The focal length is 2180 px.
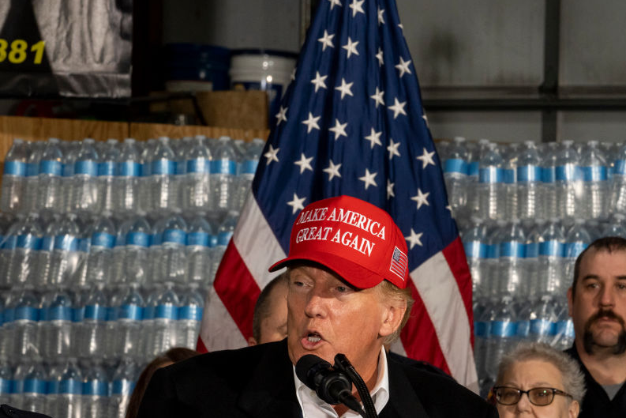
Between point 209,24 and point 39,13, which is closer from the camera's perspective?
point 39,13

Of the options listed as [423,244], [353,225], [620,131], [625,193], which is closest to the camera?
[353,225]

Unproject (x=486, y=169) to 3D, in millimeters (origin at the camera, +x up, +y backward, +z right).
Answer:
(253, -13989, 1113)

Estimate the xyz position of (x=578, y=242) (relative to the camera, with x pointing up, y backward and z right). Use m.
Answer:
(-0.20, -13.48, 1.64)

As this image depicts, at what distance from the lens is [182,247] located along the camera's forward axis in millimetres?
14231

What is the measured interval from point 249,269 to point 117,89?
12.2 feet

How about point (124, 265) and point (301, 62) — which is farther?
point (124, 265)

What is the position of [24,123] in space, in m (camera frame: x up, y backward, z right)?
(0.61, -15.73, -2.08)

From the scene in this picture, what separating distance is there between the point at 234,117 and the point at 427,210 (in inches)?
223

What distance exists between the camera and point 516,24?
69.5 feet

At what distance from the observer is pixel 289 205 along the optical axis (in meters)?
11.3

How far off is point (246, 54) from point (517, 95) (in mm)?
3011

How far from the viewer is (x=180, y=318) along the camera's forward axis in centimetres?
1401

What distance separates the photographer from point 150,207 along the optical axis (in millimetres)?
14686

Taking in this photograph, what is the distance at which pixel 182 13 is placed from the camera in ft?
74.2

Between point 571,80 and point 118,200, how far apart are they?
735cm

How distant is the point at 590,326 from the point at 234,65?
395 inches

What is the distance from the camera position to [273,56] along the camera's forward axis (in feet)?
63.7

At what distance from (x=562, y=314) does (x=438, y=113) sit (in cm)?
817

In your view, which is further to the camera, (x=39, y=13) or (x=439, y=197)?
(x=39, y=13)

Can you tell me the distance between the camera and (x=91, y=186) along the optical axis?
1484 cm

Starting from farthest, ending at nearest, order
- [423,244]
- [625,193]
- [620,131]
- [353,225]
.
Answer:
1. [620,131]
2. [625,193]
3. [423,244]
4. [353,225]

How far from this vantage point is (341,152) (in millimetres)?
11425
